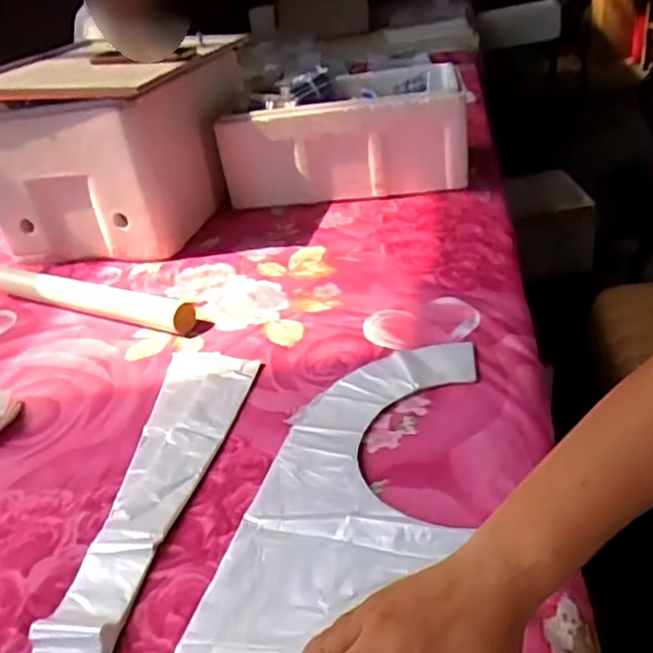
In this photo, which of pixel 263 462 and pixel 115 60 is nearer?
pixel 263 462

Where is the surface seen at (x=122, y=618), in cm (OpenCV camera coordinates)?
(-14.2, 20.2, 44.9)

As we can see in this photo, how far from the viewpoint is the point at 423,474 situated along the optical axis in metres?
0.53

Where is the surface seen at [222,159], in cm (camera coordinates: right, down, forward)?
(-16.5, -26.4, 103.6)

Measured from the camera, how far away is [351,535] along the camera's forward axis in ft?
1.57

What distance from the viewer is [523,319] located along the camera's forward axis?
0.70 m

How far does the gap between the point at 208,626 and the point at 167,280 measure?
551 millimetres

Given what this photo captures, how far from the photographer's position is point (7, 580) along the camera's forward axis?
0.49m

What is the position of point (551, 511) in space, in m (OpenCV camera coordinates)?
(0.120, 0.099, 0.348)

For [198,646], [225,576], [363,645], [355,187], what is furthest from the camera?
[355,187]

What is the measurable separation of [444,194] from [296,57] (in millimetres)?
1264

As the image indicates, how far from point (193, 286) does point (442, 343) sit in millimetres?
366

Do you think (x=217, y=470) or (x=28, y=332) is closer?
(x=217, y=470)

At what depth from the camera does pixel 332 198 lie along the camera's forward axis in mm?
1054

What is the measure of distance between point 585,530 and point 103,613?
325mm

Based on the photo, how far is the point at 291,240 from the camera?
0.96 m

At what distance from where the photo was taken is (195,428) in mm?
612

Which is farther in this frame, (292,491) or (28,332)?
(28,332)

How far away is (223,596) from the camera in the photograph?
0.45 m

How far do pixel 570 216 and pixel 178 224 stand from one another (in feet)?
4.40

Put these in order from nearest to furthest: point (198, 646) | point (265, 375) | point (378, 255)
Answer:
point (198, 646) → point (265, 375) → point (378, 255)

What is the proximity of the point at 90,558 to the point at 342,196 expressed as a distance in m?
0.71

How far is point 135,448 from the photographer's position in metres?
0.62
